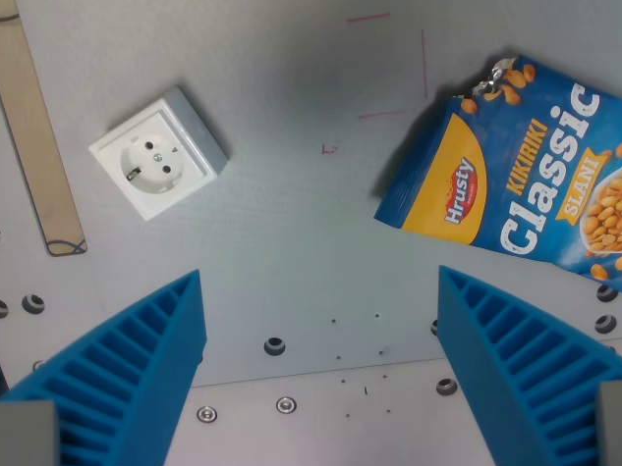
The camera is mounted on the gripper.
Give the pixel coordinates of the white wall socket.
(159, 153)

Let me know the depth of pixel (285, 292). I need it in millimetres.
Approximately 478 mm.

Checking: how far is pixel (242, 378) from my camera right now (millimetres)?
Approximately 509 mm.

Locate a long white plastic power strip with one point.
Not visible.

